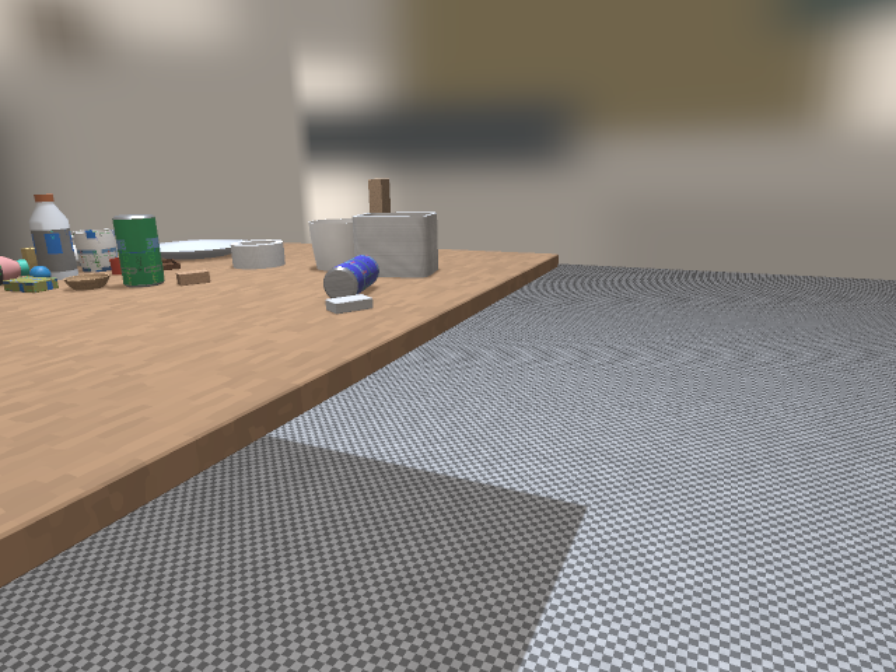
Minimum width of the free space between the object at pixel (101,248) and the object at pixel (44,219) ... 2.6 cm
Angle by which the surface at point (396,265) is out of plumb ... 0°
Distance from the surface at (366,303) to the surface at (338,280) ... 7.0 cm
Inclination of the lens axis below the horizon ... 16°
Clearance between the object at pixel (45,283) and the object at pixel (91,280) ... 2.1 cm
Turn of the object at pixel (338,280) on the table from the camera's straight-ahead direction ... 8°
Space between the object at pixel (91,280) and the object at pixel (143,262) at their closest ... 2.2 cm
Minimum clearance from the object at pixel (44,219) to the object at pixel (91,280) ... 10.6 cm
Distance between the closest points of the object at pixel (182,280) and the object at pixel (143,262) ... 2.7 cm
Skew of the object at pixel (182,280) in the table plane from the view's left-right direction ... 37°
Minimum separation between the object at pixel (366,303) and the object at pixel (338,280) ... 1.6 cm
